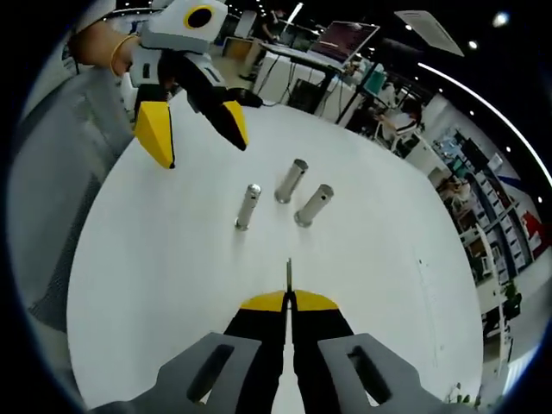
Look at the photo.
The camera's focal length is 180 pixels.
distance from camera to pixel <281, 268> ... 7.9 inches
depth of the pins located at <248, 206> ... 7.1 inches
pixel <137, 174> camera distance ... 7.4 inches
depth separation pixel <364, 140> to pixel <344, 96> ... 40.6 inches
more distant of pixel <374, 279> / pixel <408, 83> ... pixel <408, 83>
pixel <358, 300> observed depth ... 8.2 inches
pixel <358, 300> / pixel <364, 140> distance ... 22.5 inches
